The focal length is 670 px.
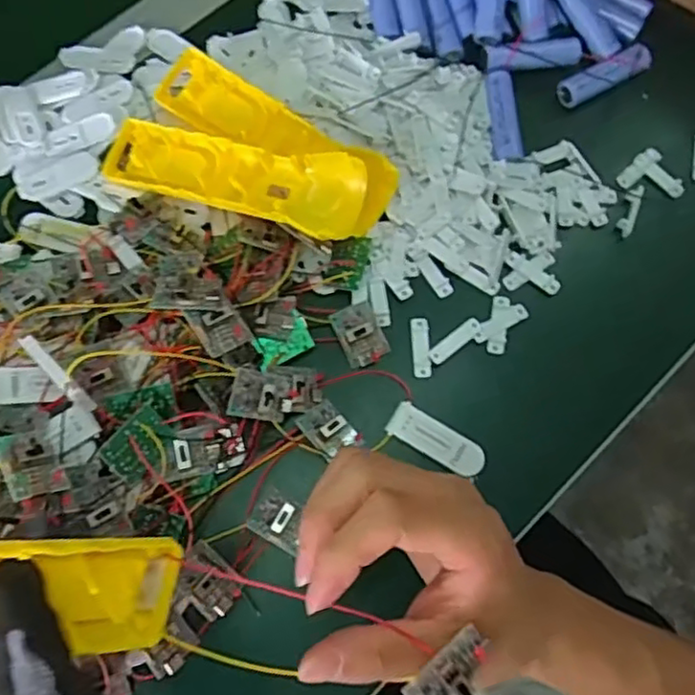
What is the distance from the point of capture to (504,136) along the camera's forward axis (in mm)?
425

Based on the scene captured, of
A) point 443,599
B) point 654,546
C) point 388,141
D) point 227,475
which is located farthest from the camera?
point 654,546

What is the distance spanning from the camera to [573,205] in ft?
1.408

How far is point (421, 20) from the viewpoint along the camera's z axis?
17.42 inches

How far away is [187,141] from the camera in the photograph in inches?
16.14

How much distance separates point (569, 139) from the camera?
439 mm

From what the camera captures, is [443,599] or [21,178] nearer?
[443,599]

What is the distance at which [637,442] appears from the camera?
110.5cm

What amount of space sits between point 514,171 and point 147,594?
32.7 centimetres

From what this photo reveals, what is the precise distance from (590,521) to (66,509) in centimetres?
94.4

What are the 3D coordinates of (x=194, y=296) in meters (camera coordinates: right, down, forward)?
(-0.082, -0.028, 0.360)

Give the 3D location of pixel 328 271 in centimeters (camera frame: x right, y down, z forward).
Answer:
(-1.2, -4.7, 41.3)

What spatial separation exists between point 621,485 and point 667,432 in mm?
118

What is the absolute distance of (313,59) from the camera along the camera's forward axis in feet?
1.428

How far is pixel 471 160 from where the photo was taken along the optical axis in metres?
0.425

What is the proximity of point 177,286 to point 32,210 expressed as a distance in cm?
13.0

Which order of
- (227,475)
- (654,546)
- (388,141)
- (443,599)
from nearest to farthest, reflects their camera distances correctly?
(443,599)
(227,475)
(388,141)
(654,546)

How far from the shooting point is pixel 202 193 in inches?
15.61

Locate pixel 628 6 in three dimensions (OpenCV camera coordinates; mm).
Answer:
(189, -229, 440)

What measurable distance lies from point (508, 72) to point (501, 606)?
1.108 feet

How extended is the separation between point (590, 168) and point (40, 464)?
366mm

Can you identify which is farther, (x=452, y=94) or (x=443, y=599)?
(x=452, y=94)

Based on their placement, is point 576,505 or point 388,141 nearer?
point 388,141
